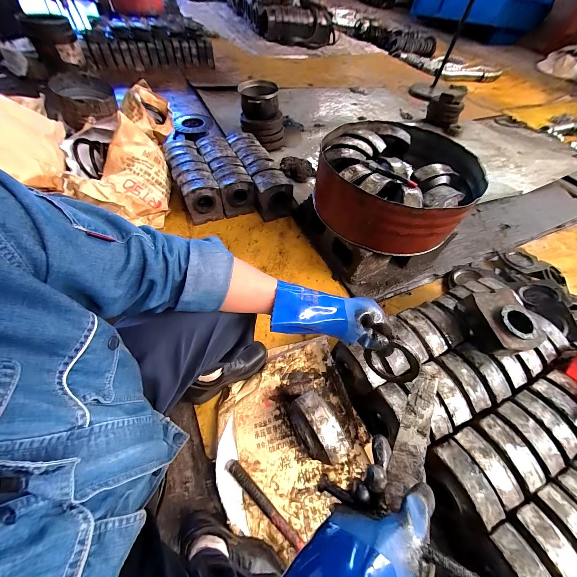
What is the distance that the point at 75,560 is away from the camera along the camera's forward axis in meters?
0.18

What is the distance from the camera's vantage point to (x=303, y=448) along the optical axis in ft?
2.25

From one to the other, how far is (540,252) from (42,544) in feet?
5.68

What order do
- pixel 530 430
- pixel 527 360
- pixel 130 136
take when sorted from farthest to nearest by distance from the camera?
pixel 130 136
pixel 527 360
pixel 530 430

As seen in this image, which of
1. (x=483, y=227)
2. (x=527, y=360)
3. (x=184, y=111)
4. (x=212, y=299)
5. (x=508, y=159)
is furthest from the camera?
(x=184, y=111)

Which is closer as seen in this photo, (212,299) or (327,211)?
(212,299)

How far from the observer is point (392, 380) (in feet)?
1.41

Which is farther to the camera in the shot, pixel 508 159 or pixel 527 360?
pixel 508 159

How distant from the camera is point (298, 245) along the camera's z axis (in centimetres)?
113.0

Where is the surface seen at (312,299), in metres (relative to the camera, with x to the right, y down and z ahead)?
(0.037, 0.016, 0.373)

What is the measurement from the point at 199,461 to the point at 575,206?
84.54 inches

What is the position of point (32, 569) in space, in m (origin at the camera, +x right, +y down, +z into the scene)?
(-0.162, 0.177, 0.154)

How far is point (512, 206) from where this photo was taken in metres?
1.30

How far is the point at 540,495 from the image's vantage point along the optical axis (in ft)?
1.76

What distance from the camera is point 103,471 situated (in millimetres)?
219

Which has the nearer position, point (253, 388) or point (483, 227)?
point (253, 388)

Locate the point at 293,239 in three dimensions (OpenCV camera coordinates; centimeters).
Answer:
(2.5, -22.9, 115.4)

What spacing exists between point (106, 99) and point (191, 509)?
1.68 meters

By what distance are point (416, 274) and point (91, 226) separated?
1086 mm

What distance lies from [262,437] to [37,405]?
23.43 inches

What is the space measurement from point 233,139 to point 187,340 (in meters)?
1.38

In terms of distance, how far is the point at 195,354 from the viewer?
1.338 ft

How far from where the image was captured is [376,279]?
1.01 metres
